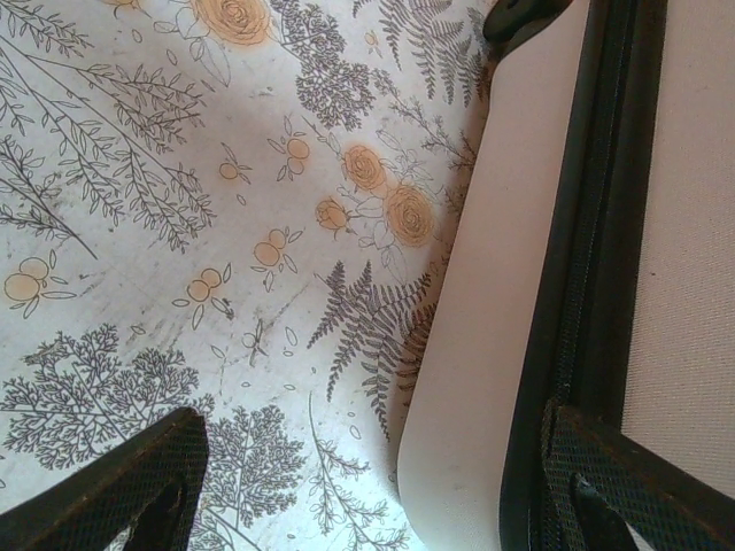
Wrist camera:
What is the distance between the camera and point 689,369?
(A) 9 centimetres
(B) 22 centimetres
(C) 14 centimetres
(C)
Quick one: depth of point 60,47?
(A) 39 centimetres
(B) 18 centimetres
(B)
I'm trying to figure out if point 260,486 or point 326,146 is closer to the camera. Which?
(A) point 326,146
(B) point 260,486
(B)
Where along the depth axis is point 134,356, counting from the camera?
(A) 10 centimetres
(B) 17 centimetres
(B)
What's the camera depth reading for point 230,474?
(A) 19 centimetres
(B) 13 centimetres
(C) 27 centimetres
(A)
